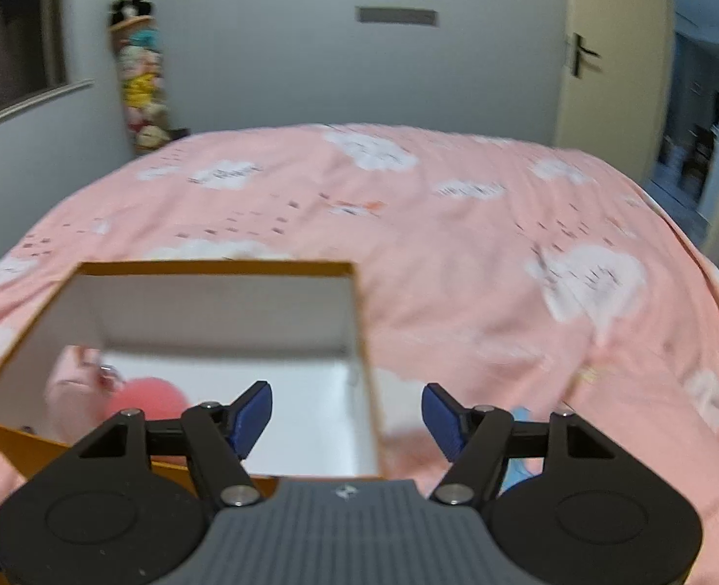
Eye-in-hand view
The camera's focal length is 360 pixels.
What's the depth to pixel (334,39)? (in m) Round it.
The depth is 1.6 m.

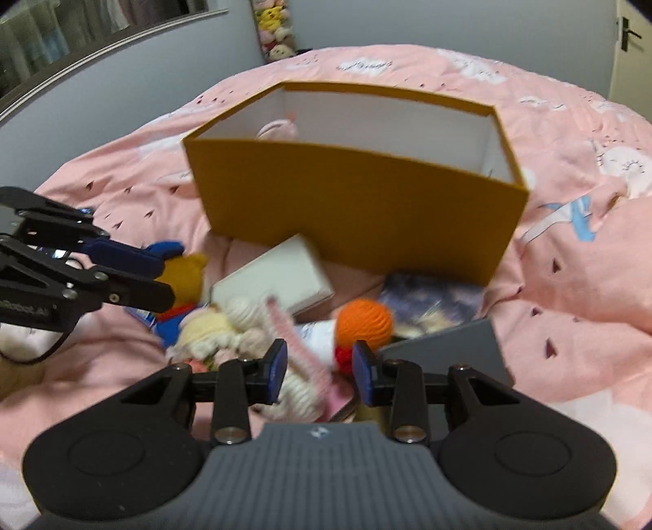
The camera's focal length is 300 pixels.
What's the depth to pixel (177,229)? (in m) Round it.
The depth is 0.3 m.

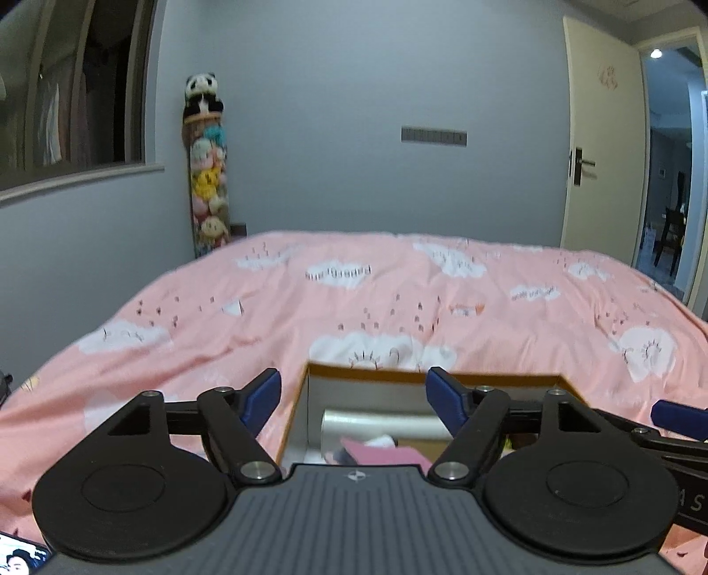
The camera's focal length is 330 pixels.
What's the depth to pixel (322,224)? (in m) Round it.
The depth is 2.2 m.

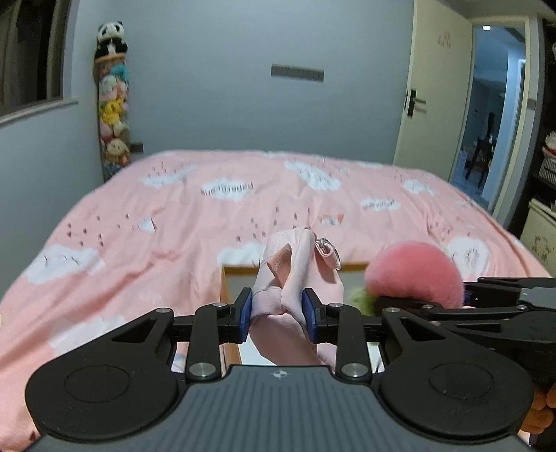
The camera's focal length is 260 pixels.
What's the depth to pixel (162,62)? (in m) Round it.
The depth is 1.6 m.

